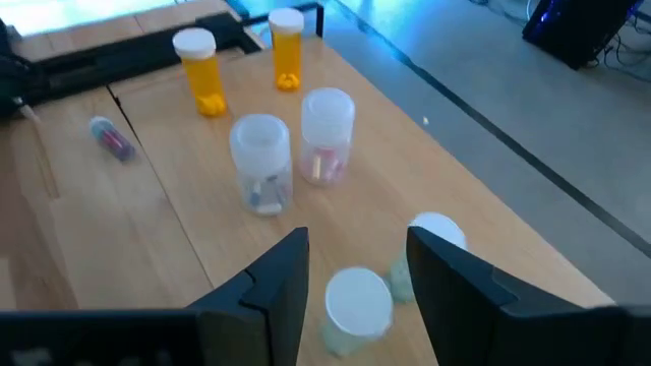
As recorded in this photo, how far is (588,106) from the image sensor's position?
1938 millimetres

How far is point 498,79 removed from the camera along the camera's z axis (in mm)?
2032

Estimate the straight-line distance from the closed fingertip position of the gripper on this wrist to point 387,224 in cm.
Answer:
11.4

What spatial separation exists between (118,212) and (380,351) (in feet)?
1.086

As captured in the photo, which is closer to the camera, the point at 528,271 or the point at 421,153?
the point at 528,271

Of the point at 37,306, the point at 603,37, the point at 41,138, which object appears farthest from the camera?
the point at 603,37

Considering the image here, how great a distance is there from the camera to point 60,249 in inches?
13.20

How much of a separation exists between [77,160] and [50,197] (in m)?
0.056

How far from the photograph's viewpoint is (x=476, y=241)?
218 mm

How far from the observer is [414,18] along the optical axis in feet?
7.804

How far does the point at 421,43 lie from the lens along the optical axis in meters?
2.202

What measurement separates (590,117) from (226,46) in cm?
214.1

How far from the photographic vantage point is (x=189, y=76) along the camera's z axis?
236 millimetres

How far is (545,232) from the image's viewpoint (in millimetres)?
1400

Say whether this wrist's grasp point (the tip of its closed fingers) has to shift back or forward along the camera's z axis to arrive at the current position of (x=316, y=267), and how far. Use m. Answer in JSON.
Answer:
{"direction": "forward", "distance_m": 0.089}

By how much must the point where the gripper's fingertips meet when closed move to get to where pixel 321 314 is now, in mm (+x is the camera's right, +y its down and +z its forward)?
(-16, 54, 72)

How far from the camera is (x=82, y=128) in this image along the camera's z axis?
0.430 m

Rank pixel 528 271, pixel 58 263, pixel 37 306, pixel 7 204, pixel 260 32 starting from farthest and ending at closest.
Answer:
pixel 260 32, pixel 7 204, pixel 58 263, pixel 37 306, pixel 528 271

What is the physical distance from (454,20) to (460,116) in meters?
1.032

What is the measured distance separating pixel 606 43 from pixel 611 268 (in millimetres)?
1477

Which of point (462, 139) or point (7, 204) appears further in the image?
point (462, 139)

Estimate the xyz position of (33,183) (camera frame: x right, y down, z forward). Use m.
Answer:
(-0.346, 0.000, 0.376)

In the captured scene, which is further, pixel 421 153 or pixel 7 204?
pixel 7 204

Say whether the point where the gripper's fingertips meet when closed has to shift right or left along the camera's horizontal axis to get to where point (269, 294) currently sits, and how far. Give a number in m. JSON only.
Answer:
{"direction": "left", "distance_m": 0.023}

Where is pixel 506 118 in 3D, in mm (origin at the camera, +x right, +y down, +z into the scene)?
(966, -363, 1821)

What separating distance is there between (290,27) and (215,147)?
105 millimetres

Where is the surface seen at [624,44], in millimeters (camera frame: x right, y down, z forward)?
(2089, -999, 2338)
